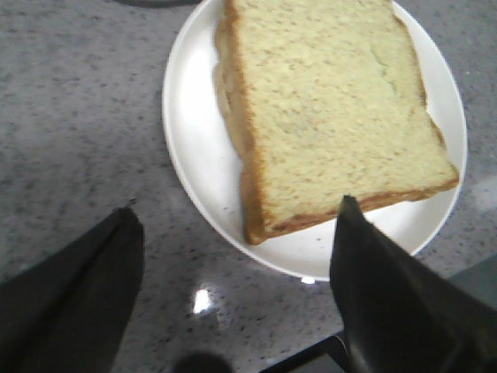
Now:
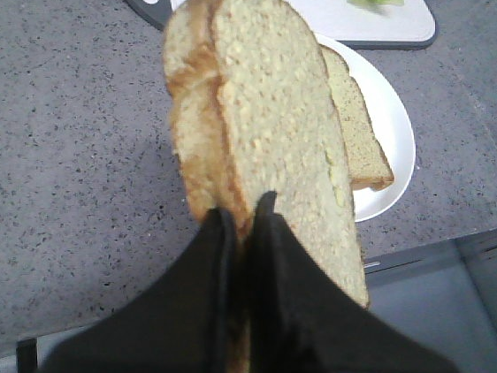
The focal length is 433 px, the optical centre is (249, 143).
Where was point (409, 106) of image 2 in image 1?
[453, 62]
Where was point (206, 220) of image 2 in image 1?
on the gripper
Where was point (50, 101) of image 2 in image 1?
out of view
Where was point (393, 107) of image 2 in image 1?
[434, 73]
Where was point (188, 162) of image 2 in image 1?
moved
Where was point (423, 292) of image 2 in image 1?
hidden
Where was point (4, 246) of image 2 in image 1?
out of view
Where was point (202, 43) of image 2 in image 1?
moved
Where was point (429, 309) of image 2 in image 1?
hidden
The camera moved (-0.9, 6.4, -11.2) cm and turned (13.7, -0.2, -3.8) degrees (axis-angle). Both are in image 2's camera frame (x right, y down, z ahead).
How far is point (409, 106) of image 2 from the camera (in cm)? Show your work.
Match in image 1: (453, 62)
Lens distortion: small
Corrected for the turn = (453, 62) rotated by (-13.7, 0.2, 3.8) degrees = (454, 180)
Disparity in y = 180 - 106 = 74 px
Pixels from centre = 180 - 143 = 37 px
Depth = (focal length * move down - pixels from centre * move ahead) / disparity = (433 * 6.4 - 37 * (-11.2)) / 74 = (2771.2 - (-414.4)) / 74 = 3185.6 / 74 = 43.0 cm
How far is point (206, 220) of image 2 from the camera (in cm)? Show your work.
Match in image 1: it moves with the camera, so can't triangulate
Estimated depth: about 11.4 cm
